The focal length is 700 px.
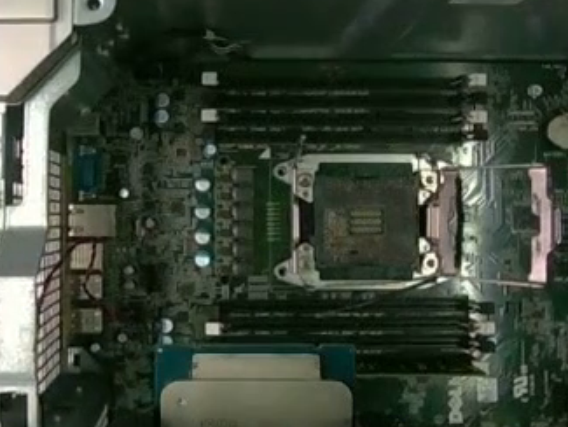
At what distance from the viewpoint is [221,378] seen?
15.5cm

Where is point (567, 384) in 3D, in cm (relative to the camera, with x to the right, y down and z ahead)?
(15.8, 9.5, 41.1)

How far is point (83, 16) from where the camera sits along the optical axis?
0.237m

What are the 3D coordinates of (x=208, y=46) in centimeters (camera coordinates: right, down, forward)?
(-4.0, -8.9, 36.3)

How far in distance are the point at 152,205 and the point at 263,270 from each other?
0.072m

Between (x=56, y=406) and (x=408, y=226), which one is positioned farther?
(x=408, y=226)

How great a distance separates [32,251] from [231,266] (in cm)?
16.2

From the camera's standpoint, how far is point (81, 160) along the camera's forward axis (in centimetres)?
37.2

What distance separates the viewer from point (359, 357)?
39.8 centimetres

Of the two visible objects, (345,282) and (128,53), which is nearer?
(128,53)

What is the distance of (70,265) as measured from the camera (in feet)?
1.160

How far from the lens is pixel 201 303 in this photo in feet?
1.274

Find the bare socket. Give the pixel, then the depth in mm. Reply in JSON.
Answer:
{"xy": [357, 219], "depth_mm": 395}

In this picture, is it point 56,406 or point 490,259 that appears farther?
point 490,259

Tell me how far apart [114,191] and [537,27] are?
0.233 meters

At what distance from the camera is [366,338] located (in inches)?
15.63

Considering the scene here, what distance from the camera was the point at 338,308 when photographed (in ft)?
1.294

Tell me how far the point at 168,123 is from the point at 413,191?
143 mm
